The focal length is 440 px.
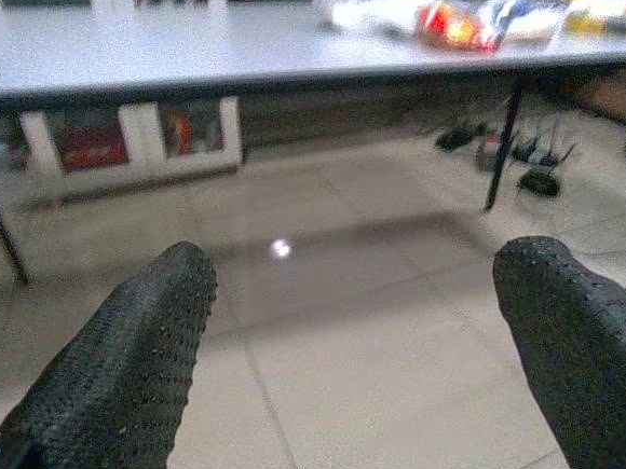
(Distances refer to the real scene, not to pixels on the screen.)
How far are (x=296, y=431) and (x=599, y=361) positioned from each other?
90.0cm

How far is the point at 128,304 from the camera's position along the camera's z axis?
7.2cm

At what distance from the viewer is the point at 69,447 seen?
54 millimetres

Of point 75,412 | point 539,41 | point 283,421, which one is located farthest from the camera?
point 283,421

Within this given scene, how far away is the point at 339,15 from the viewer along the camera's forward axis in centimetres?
71.1

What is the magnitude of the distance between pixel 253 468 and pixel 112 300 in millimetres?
862

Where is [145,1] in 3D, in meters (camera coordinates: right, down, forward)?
(-0.528, -0.734, 1.368)

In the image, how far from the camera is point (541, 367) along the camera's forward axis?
0.267 ft

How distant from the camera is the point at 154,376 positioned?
71 millimetres

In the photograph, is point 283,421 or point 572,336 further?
point 283,421

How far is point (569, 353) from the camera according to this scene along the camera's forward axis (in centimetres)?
7.1

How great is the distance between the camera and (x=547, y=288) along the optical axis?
3.07 inches

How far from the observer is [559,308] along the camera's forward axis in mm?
74

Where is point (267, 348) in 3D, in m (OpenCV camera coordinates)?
(-0.109, 0.269, 1.042)

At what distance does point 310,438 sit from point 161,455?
2.865 feet

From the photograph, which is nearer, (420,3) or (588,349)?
(588,349)

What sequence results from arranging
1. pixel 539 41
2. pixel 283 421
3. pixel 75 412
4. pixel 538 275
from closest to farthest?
pixel 75 412
pixel 538 275
pixel 539 41
pixel 283 421

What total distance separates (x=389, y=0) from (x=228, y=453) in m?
0.854

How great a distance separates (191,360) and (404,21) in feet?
2.311

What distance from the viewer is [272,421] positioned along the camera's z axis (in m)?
0.897

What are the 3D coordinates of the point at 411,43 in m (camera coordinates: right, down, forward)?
(0.146, -0.283, 0.642)

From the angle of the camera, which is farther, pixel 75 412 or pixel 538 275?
pixel 538 275
